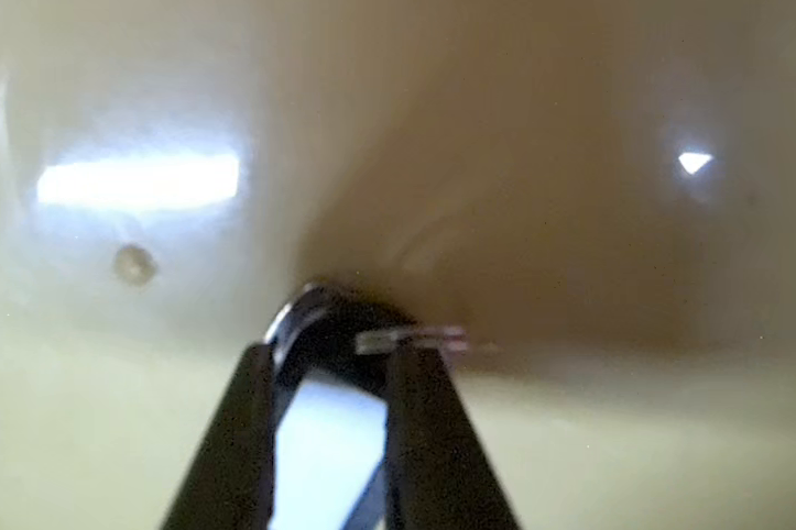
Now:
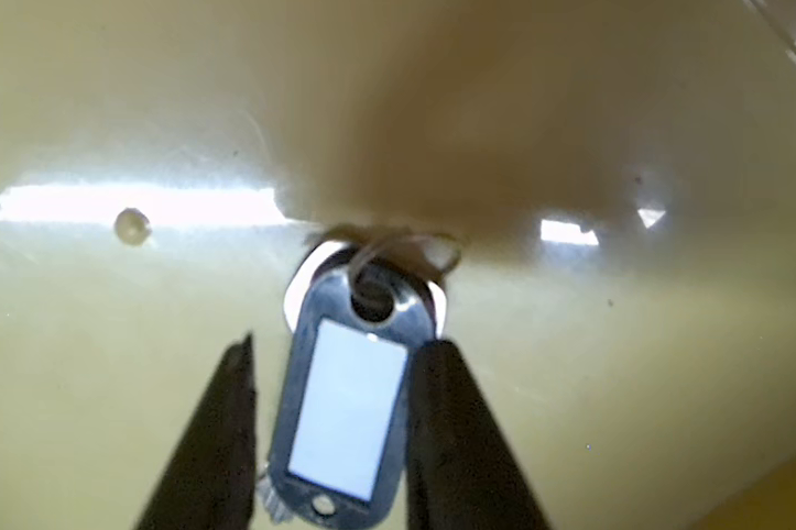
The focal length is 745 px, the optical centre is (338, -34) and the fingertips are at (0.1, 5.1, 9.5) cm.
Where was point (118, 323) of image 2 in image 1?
[126, 371]
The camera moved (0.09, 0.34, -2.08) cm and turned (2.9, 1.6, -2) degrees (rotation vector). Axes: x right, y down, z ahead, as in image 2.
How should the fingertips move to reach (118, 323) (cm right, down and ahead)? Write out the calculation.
In image 1: (126, 371)
Lens distortion: small
Corrected for the turn = (126, 371) rotated by (-2.9, -1.6, 2) degrees = (81, 417)
Disparity in y = 417 - 323 = 94 px
Pixels from centre = 417 - (-34) = 451 px
Depth = (focal length · move down - pixels from centre · move ahead) / disparity = (745 · 0.34 - 451 · (-2.08)) / 94 = (253.3 - (-938.08)) / 94 = 1191.38 / 94 = 12.7 cm
Right of the camera ≈ -3.8 cm
Down from the camera ≈ 5.7 cm
From the fingertips = (right, down, depth) - fingertips = (-3.8, 5.7, 12.7) - (0.1, 5.1, 9.5) = (-3.9, 0.6, 3.2) cm
Between the fingers? no
